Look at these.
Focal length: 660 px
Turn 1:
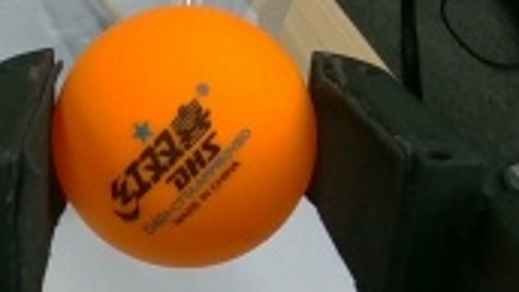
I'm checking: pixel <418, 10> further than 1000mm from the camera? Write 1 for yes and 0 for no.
1
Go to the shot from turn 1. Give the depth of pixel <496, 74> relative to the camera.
1617mm
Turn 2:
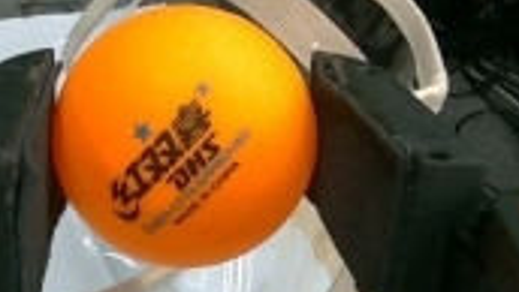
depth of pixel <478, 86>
1849mm
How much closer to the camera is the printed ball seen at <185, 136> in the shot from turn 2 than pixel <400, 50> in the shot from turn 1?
1441mm
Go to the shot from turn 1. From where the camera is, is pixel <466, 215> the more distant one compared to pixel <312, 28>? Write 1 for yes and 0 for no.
0
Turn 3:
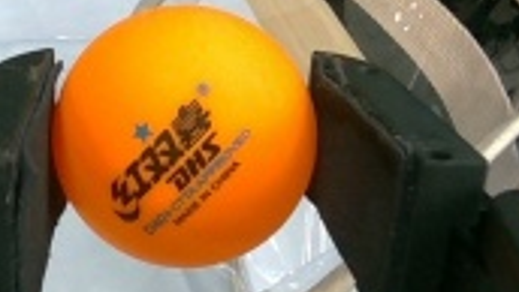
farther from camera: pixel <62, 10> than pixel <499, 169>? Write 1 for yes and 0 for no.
1
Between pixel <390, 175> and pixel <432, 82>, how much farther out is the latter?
215mm
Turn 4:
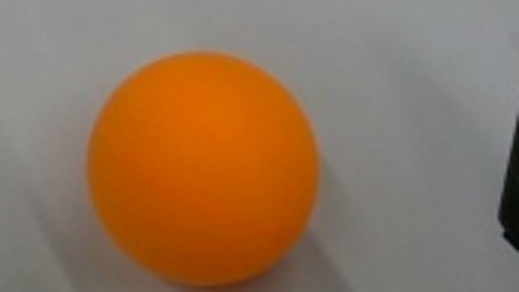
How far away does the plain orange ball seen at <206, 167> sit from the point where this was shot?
99mm
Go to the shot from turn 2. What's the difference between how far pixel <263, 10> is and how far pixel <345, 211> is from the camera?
234mm
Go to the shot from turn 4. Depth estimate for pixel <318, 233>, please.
135mm
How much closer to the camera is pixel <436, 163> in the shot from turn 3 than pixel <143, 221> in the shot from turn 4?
27mm
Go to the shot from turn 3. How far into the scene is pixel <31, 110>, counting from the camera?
82mm
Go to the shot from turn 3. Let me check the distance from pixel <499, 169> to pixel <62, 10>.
272mm
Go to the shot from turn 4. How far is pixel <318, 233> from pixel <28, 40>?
73mm
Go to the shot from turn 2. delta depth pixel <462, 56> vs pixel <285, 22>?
1519mm
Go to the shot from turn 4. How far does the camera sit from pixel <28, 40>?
136mm
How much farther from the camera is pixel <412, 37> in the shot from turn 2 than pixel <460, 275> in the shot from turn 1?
196mm
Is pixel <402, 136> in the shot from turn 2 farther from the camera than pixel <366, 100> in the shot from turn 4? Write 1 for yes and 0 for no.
0
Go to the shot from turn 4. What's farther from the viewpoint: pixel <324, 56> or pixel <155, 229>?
pixel <324, 56>
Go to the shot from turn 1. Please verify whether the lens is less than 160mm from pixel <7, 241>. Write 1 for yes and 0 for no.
1
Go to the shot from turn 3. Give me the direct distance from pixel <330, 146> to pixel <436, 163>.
20mm
